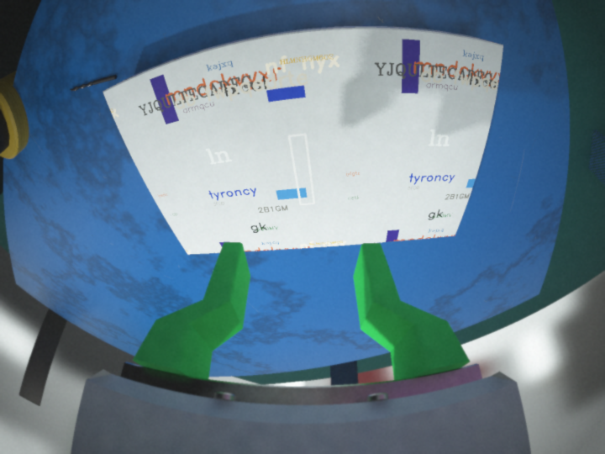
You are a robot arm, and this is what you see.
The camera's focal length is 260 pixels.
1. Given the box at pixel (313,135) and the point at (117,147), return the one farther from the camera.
point at (117,147)
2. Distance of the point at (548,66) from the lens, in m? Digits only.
0.107
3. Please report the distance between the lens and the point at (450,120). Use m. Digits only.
0.122
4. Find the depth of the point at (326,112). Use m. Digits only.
0.124
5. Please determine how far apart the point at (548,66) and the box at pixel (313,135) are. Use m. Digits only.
0.202
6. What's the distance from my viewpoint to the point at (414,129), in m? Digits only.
0.128
